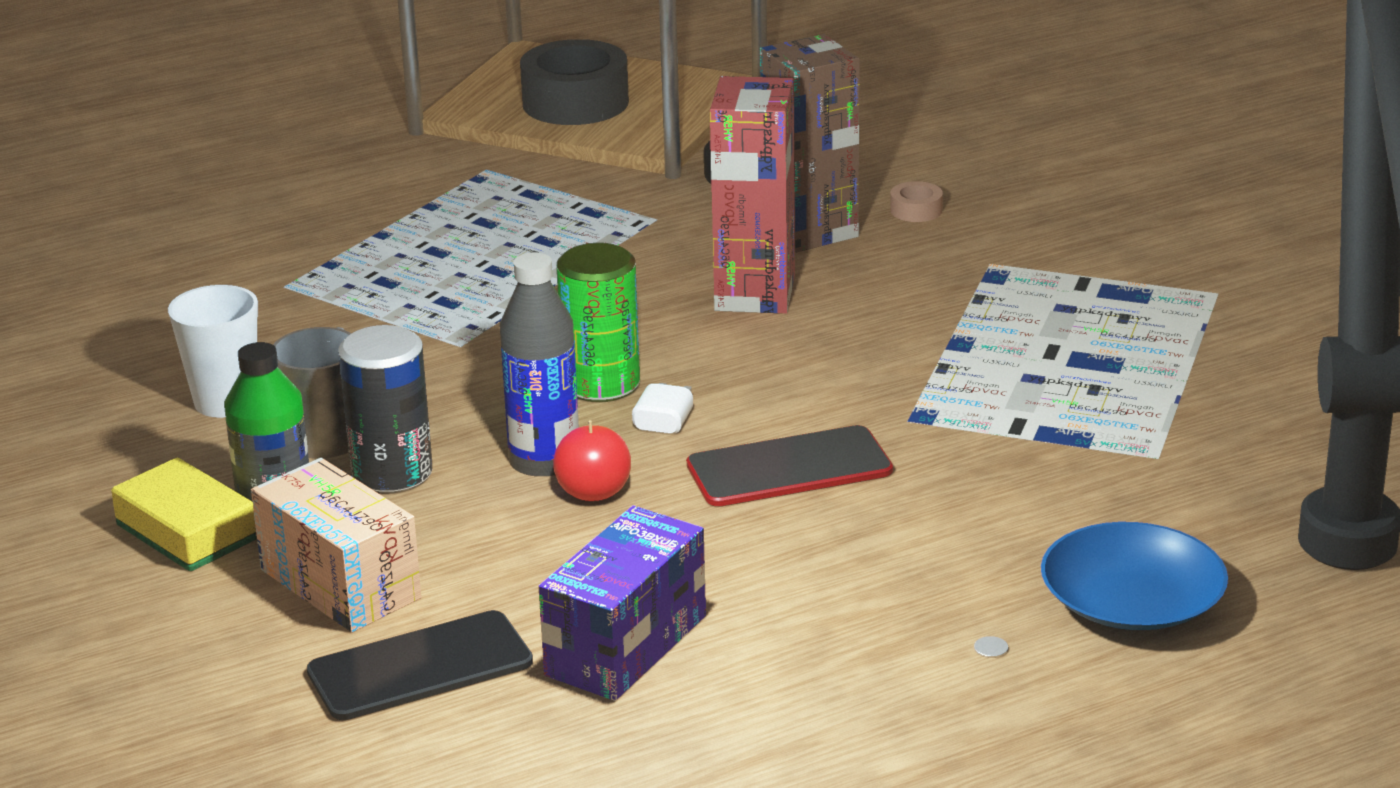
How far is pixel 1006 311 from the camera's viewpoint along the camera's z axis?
2413mm

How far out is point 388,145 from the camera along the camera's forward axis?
2751 millimetres

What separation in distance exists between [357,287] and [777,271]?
39.2 cm

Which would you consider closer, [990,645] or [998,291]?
[990,645]

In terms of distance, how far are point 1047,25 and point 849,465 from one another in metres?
0.97

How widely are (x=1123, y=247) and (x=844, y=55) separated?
318 millimetres

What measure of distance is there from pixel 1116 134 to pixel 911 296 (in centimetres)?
40.9

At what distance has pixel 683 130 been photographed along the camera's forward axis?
2.73m

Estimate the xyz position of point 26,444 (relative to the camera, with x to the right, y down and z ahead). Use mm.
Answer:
(-560, 42, 2252)

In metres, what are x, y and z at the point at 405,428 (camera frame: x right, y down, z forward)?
(-0.233, 0.027, 2.144)

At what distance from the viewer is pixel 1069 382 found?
90.58 inches

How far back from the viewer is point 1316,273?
2.46m

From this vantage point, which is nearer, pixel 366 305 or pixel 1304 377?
pixel 1304 377

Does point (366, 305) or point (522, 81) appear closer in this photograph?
point (366, 305)

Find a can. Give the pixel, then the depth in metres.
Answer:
(602, 318), 2.246 metres

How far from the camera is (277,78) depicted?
2.91 m

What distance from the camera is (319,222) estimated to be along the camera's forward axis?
8.534 ft

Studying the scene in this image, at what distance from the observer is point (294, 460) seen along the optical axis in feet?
6.93
